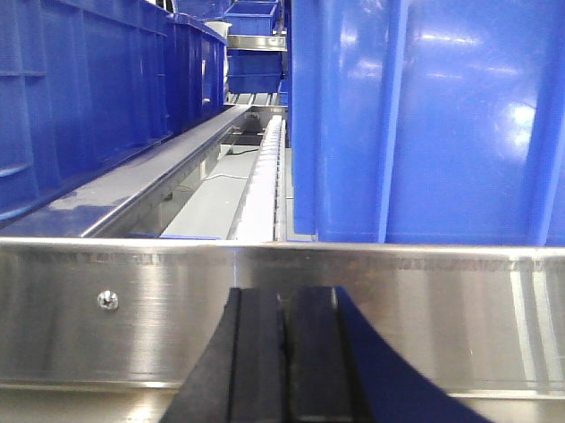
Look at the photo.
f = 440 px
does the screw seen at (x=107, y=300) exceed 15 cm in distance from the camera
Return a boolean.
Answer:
true
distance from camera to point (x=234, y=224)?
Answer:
28.4 cm
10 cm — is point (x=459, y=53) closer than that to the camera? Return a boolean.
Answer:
false
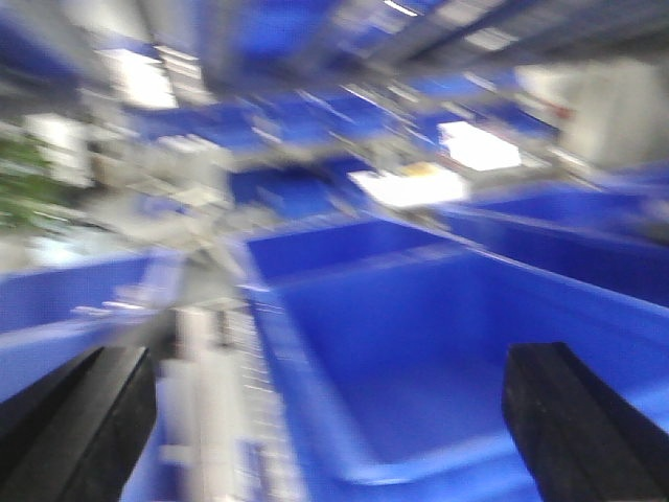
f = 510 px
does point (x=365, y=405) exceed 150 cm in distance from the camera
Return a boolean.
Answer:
false
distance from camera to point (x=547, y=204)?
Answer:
132.0 cm
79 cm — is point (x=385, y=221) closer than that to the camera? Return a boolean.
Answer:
false
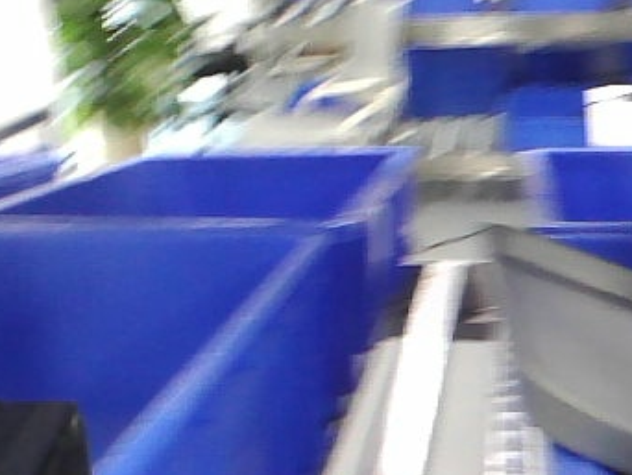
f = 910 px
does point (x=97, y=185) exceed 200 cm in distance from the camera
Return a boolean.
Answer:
false
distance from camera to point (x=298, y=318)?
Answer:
62.5 cm
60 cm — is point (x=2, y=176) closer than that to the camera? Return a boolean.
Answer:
false
